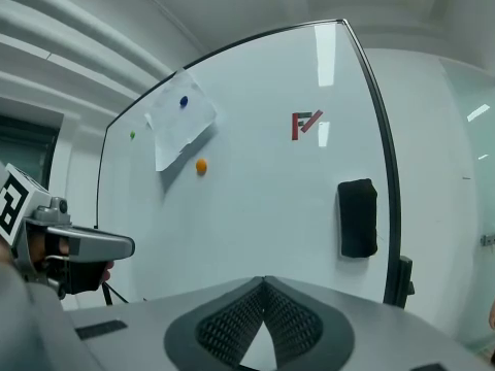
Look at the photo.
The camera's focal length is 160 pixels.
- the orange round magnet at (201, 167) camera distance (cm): 32.9
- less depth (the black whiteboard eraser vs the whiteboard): black whiteboard eraser
